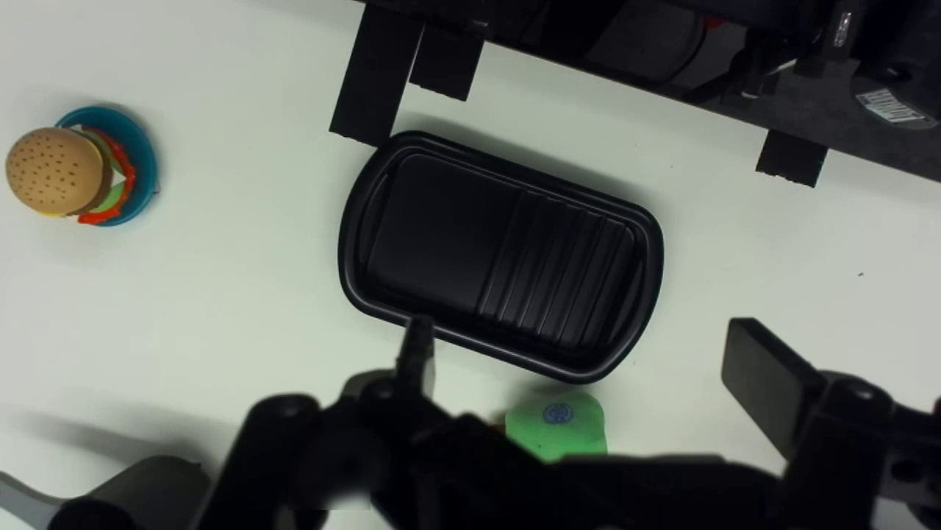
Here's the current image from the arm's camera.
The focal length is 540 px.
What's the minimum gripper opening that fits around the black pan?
0.159 metres

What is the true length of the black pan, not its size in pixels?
0.264 metres

